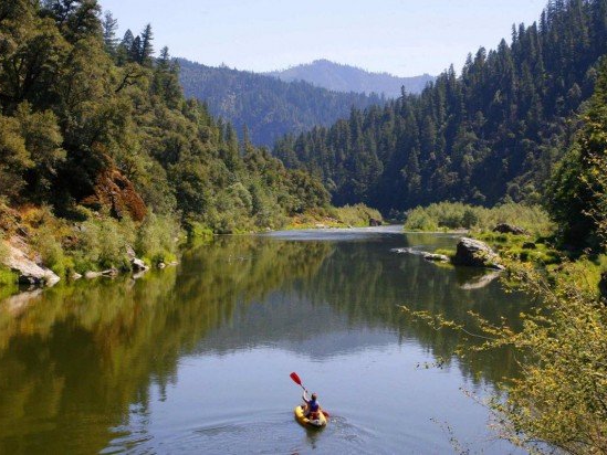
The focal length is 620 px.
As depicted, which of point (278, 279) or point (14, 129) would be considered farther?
point (278, 279)

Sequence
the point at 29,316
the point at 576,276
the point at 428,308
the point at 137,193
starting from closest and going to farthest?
the point at 576,276
the point at 29,316
the point at 428,308
the point at 137,193

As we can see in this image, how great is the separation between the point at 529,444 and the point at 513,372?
10.2m

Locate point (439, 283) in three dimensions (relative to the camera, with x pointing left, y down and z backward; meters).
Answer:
(-13.37, 5.49, -60.85)

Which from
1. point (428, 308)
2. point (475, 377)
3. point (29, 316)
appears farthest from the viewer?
point (428, 308)

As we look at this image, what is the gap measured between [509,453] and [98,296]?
3542 cm

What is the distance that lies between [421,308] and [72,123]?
38.9 m

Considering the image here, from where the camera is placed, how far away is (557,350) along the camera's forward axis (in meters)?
11.2

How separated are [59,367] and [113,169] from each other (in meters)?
45.3

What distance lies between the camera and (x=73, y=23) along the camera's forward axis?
6734cm

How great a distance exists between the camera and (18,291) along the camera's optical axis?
46.6m

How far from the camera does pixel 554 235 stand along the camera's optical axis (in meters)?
76.2

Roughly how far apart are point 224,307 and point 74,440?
26.6 meters

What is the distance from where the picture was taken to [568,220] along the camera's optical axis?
69.0 metres

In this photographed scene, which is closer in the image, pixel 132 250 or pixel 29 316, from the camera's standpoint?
pixel 29 316

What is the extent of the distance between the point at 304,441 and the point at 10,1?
175 ft

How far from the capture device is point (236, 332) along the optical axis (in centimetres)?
3926

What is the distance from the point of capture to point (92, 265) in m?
57.3

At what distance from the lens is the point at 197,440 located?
21.5 m

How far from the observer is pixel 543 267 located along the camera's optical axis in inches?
850

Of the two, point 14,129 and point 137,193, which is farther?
point 137,193

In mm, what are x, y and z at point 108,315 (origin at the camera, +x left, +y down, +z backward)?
(13347, 6029, -42159)

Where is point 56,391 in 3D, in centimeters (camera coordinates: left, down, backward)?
(1055, 703, -2628)
